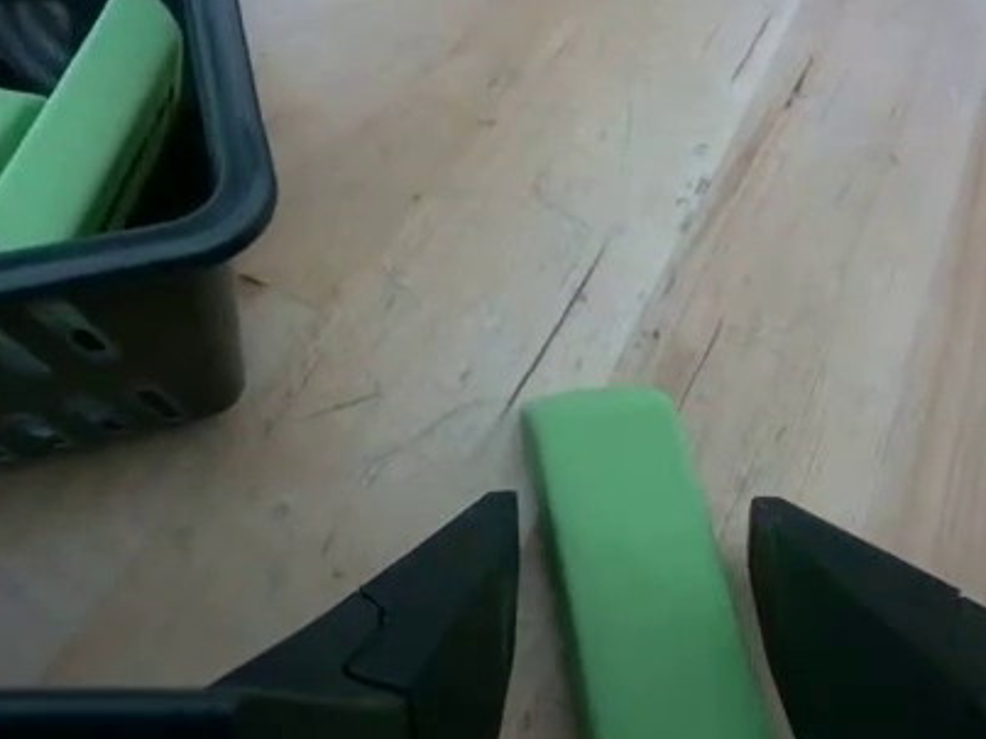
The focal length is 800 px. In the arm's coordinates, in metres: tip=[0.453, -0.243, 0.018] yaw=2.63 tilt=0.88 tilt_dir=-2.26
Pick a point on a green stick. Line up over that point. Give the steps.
Green stick: at (642, 600)
Going straight down, the gripper lands at: (635, 527)
Error right in the image ≈ -0.002 m
Error up in the image ≈ -0.011 m
Image right, in the arm's axes = (cos(yaw), sin(yaw)) = (cos(2.63), sin(2.63)) = (-0.872, 0.490)
Image up, in the arm's axes = (-sin(yaw), cos(yaw)) = (-0.490, -0.872)
Move = error right · image right + error up · image up = -0.002 · (-0.872, 0.490) + (-0.011) · (-0.490, -0.872) = (0.007, 0.009) m
Goal = tip + move = (0.453, -0.243) + (0.007, 0.009) = (0.460, -0.234) m
Length of the move = √(0.007² + 0.009²) = 0.011 m
Lined up already (within 0.02 m)? 0.011 < 0.02, so yes
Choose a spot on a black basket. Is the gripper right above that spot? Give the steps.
Black basket: at (45, 309)
Going straight down, the gripper lands at: (635, 527)
Error right in the image ≈ -0.063 m
Error up in the image ≈ 0.002 m
Image right, in the arm's axes = (cos(yaw), sin(yaw)) = (cos(2.63), sin(2.63)) = (-0.872, 0.490)
Image up, in the arm's axes = (-sin(yaw), cos(yaw)) = (-0.490, -0.872)
Move = error right · image right + error up · image up = -0.063 · (-0.872, 0.490) + 0.002 · (-0.490, -0.872) = (0.054, -0.033) m
Goal = tip + move = (0.453, -0.243) + (0.054, -0.033) = (0.507, -0.276) m
Length of the move = √(0.054² + (-0.033)²) = 0.063 m
Lined up (within 0.02 m)? 0.063 ≥ 0.02, so no
